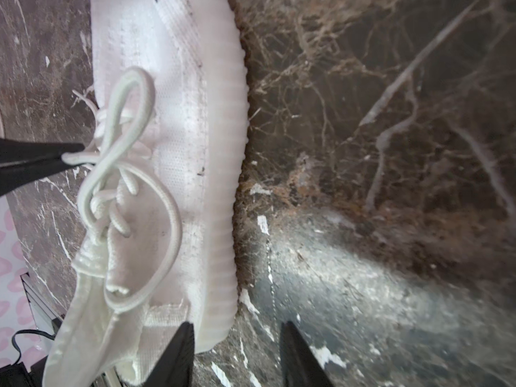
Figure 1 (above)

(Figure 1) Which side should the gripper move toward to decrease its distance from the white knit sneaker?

left

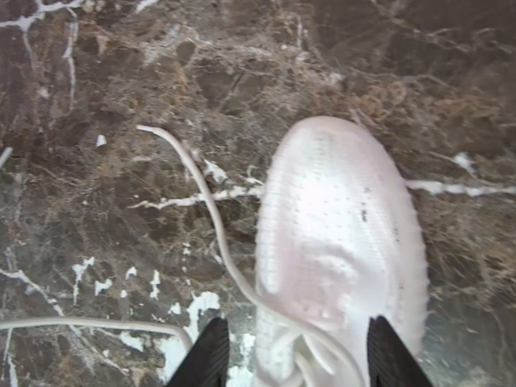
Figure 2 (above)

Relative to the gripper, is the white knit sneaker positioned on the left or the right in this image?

right

